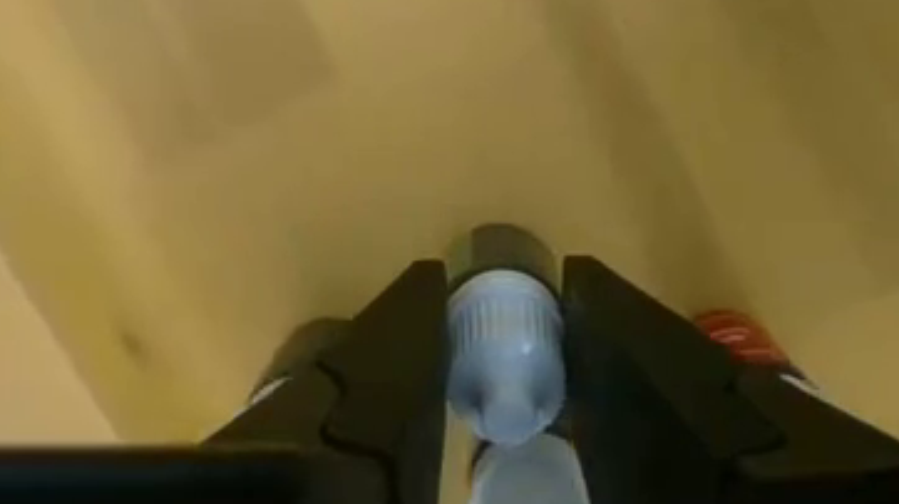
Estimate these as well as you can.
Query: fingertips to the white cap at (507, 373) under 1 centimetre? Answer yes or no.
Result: no
